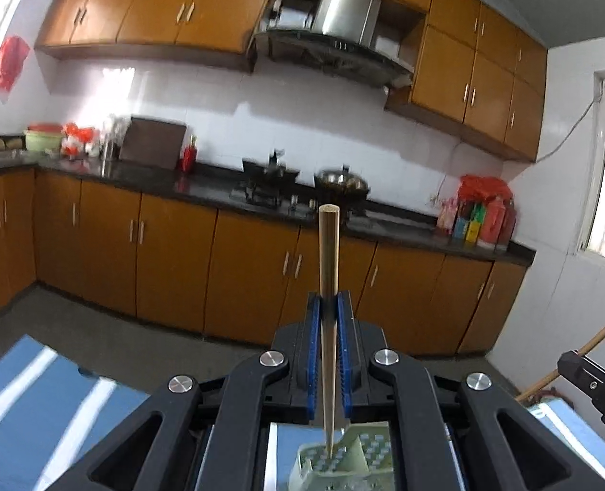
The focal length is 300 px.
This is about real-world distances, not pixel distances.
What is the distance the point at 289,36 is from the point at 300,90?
19.04 inches

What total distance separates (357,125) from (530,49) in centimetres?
149.9

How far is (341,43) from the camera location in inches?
46.76

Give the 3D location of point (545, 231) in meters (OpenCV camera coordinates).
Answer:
(1.569, -0.064, 1.451)

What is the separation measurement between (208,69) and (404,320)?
1.894m

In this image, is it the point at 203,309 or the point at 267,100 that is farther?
the point at 267,100

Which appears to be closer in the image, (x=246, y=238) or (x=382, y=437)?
(x=382, y=437)

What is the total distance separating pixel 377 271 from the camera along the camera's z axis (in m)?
1.427

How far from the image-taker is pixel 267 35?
1200 millimetres

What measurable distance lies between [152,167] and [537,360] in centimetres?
266.5

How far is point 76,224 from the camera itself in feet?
3.892

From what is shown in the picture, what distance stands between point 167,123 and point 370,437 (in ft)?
6.084

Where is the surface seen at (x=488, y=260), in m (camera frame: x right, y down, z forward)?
(1.085, 0.104, 1.493)

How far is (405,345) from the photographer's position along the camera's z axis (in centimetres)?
160.1

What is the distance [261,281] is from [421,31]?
5.417ft

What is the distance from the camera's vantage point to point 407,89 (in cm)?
142.7

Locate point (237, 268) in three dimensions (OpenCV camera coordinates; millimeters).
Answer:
(-299, 107, 1345)

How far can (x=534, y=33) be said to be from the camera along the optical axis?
126.5 centimetres

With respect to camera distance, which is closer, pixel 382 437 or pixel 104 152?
pixel 382 437

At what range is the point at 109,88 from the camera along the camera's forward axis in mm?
1488

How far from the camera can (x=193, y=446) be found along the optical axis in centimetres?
5.8

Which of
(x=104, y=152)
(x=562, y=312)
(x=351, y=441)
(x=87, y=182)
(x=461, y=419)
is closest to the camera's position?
(x=461, y=419)

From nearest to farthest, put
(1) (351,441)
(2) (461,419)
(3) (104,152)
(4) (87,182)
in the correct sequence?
(2) (461,419) < (1) (351,441) < (4) (87,182) < (3) (104,152)
